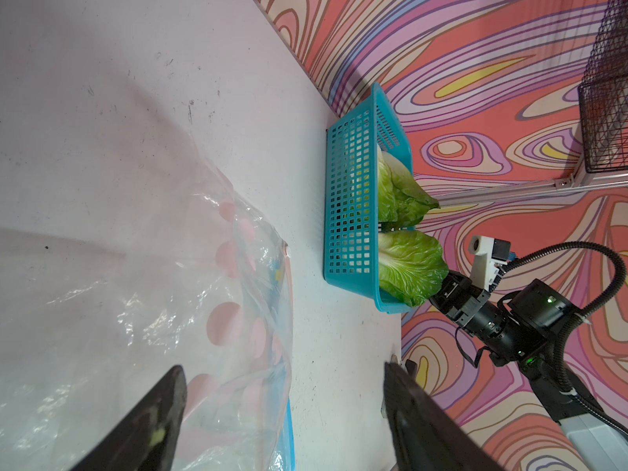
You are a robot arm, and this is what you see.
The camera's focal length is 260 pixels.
fingertip move to the teal basket at column 367, row 128	0.14 m to the right, 0.03 m up and 0.39 m forward
lateral correction for the green leaf at column 412, row 263	right
remaining stroke from fingertips to the green leaf at column 412, row 263	0.32 m
